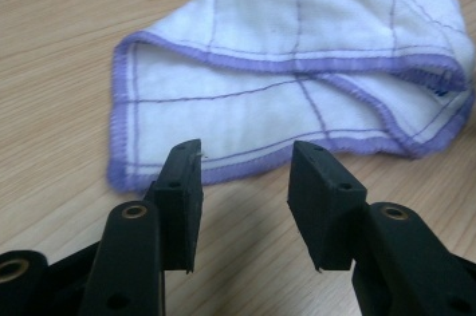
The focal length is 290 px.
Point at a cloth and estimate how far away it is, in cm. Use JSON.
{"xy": [284, 95], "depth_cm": 14.2}
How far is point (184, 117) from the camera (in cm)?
13.8
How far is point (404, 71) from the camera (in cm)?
13.9
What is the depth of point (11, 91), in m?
0.15
